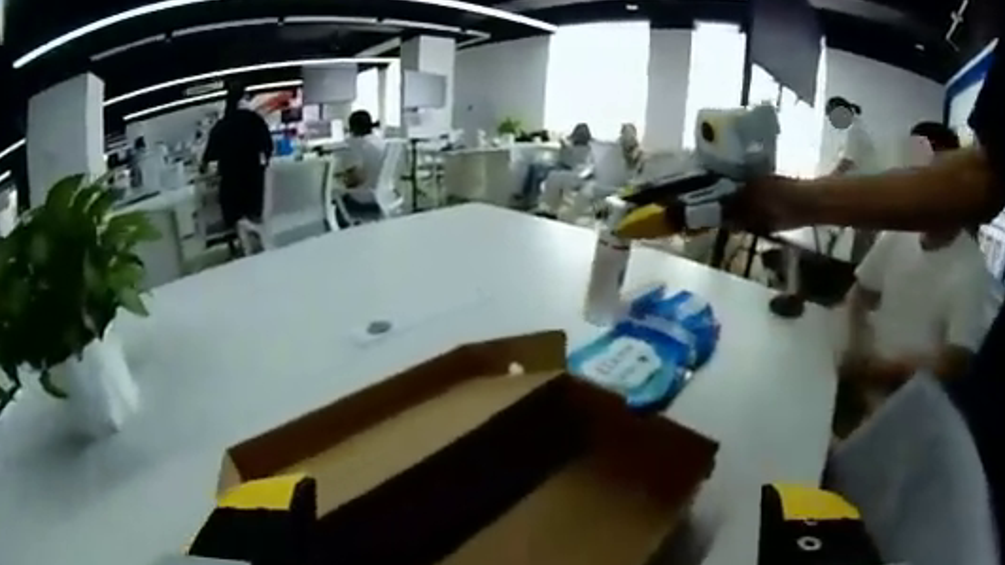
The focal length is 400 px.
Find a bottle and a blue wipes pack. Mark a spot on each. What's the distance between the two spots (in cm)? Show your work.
Bottle: at (609, 265), depth ≈ 36.6 cm
Blue wipes pack: at (664, 337), depth ≈ 51.6 cm
Difference in the image plane ≈ 13.0 cm
Depth difference = 51.6 - 36.6 = 15.0 cm
Straight-line distance = √(difference in the image plane² + depth difference²) = √(13.0² + 15.0²) = 19.8 cm
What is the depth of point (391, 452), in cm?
28.3
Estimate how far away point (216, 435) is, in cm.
33.0
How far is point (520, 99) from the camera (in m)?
5.13
